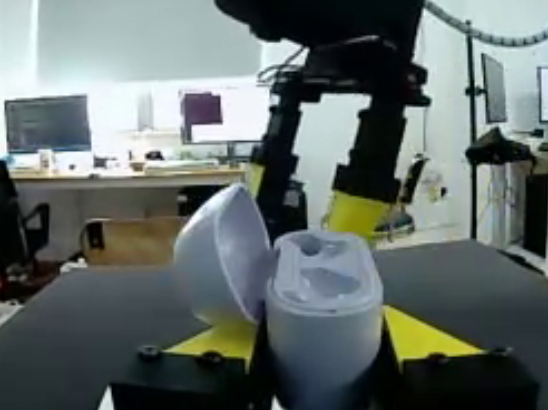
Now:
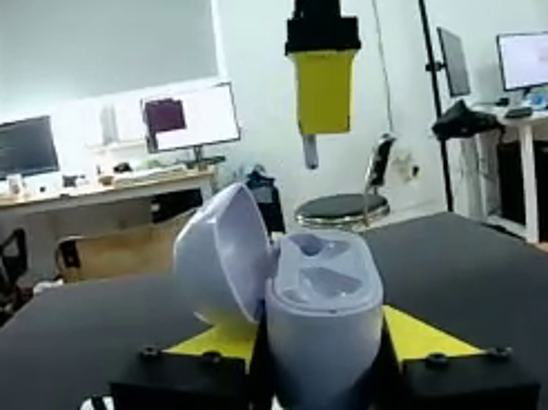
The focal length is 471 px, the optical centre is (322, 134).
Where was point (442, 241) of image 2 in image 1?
[460, 266]
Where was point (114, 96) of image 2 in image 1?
[153, 84]
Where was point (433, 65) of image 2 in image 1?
[473, 90]
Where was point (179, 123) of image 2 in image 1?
[215, 118]
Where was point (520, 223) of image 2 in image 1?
[540, 256]
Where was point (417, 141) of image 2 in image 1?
[448, 163]
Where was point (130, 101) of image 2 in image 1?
[168, 90]
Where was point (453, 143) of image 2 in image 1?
[483, 169]
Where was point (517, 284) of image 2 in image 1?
[529, 313]
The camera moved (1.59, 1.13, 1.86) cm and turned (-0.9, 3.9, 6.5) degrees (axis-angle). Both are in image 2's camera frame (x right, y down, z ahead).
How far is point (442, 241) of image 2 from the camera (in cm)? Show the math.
Same point in image 1: (460, 266)
Lens distortion: too large to triangulate
Depth by eye ≈ 61.0 cm
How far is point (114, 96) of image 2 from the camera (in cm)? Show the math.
Same point in image 1: (153, 84)
Lens distortion: too large to triangulate
Depth by eye ≈ 267.2 cm
